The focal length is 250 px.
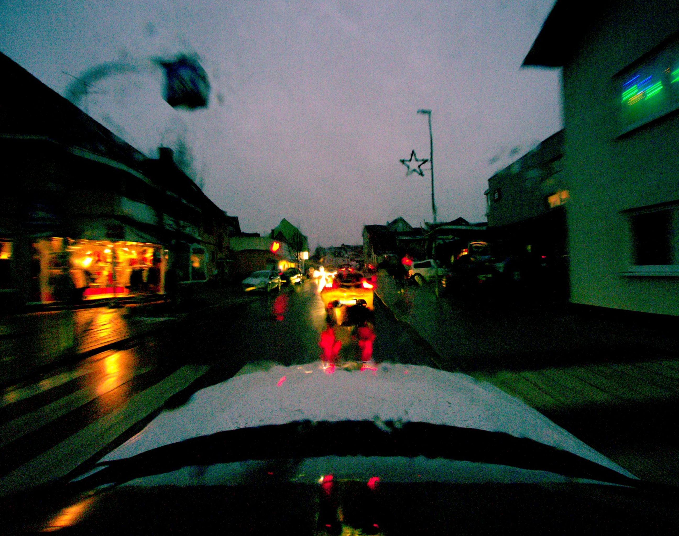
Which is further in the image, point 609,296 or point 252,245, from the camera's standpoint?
point 252,245

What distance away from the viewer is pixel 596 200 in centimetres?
556

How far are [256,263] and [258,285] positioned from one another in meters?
12.5

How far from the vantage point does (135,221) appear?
12.3 meters

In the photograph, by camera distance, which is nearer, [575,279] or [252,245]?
[575,279]

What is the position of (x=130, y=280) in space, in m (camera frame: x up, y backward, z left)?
(-0.69, -12.54, 10.54)

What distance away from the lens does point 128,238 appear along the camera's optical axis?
11605 millimetres

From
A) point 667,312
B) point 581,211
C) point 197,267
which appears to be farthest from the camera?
point 197,267

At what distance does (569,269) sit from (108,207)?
55.1 ft

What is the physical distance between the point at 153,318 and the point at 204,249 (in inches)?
452

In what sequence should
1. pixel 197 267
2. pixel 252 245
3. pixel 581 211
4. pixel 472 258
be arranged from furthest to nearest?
pixel 252 245
pixel 197 267
pixel 472 258
pixel 581 211

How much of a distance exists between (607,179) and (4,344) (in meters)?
13.3

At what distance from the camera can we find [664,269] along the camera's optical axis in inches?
178

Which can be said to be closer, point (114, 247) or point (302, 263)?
point (114, 247)

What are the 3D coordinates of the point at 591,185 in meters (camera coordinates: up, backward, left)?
(1.80, -5.67, -5.52)

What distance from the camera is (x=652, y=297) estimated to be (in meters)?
4.65

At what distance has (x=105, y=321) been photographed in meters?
7.71

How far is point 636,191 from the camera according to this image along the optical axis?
485 cm

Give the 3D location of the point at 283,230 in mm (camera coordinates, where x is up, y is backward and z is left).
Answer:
(8660, -61931, 14753)

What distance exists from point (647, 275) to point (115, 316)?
13.9 m

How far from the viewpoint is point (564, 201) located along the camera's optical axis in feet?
20.5

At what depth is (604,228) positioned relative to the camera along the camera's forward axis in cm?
542

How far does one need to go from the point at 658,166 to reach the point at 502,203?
90.0 ft
